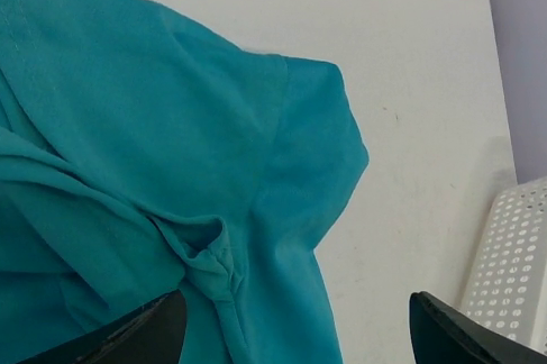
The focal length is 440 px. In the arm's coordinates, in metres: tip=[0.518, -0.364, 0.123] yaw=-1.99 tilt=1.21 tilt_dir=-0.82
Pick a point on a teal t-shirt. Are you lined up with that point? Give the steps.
Teal t-shirt: at (126, 143)
Spot straight below the gripper: (162, 303)
Error right in the image ≈ -0.036 m
Error up in the image ≈ 0.064 m
Image right, in the arm's axes = (cos(yaw), sin(yaw)) = (cos(-1.99), sin(-1.99)) = (-0.407, -0.913)
Image up, in the arm's axes = (-sin(yaw), cos(yaw)) = (0.913, -0.407)
Move = error right × image right + error up × image up = -0.036 × (-0.407, -0.913) + 0.064 × (0.913, -0.407) = (0.073, 0.007) m
Goal = tip + move = (0.518, -0.364) + (0.073, 0.007) = (0.591, -0.357) m
Length of the move = √(0.073² + 0.007²) = 0.073 m
Lined up (within 0.02 m)? 0.073 ≥ 0.02, so no
